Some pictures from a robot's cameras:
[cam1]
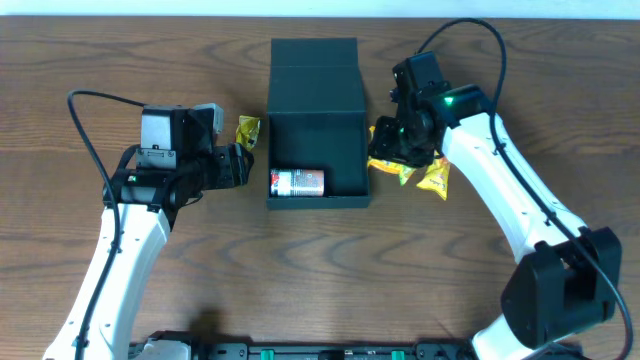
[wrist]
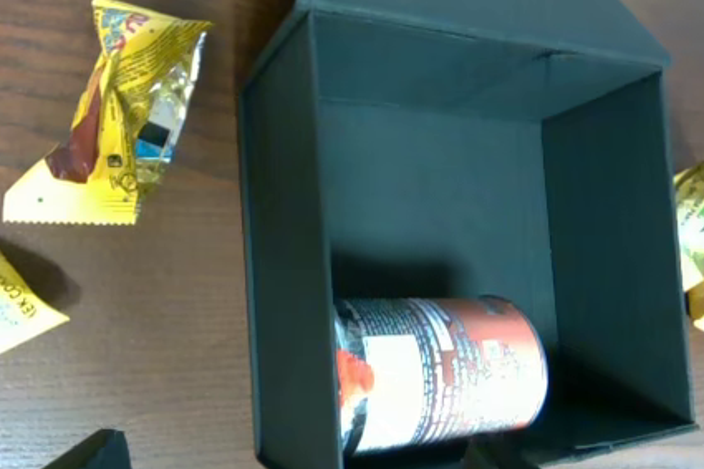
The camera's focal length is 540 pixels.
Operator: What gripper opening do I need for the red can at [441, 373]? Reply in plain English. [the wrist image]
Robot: My estimate is 58 millimeters.
